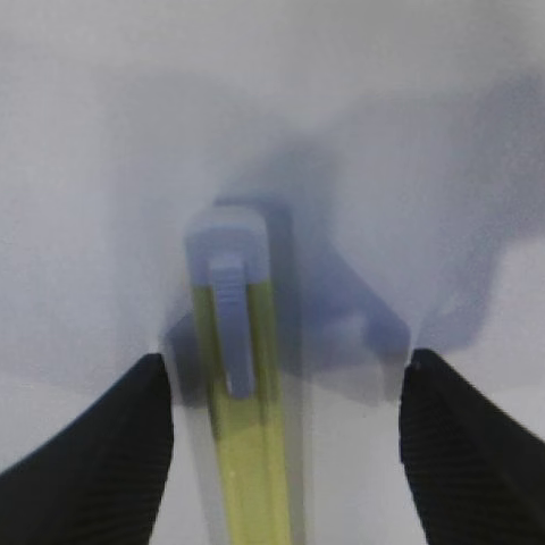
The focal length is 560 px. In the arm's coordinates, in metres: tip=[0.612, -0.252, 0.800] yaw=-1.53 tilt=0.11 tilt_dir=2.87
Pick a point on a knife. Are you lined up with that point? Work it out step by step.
Knife: at (251, 454)
Where the gripper would land: (281, 367)
Error right in the picture ≈ -0.007 m
Error up in the picture ≈ -0.016 m
Picture right, in the arm's axes = (cos(yaw), sin(yaw)) = (cos(-1.53), sin(-1.53)) = (0.041, -0.999)
Picture up, in the arm's axes = (-sin(yaw), cos(yaw)) = (0.999, 0.041)
Move = error right × picture right + error up × picture up = -0.007 × (0.041, -0.999) + (-0.016) × (0.999, 0.041) = (-0.016, 0.006) m
Goal = tip + move = (0.612, -0.252) + (-0.016, 0.006) = (0.596, -0.246) m
Distance to move = √((-0.016)² + 0.006²) = 0.017 m
Lined up (within 0.02 m)? 0.017 < 0.02, so yes
